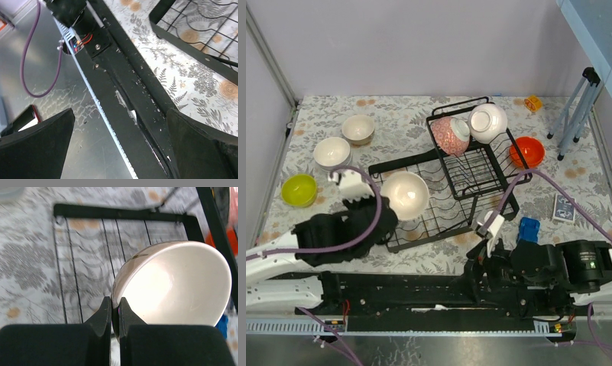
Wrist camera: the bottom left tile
the white bowl at pixel (181, 284) depth:
183 mm.
further back: point (209, 279) or point (214, 218):
Point (214, 218).
point (100, 299) range from camera:
379 mm.
